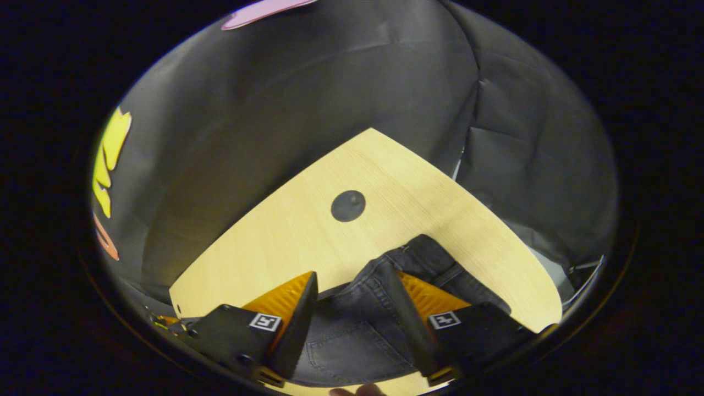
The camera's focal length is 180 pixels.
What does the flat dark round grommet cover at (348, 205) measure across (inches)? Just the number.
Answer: 2.1
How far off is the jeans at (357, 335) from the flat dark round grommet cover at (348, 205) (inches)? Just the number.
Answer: 7.8
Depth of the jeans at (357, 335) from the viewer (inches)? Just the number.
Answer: 5.2
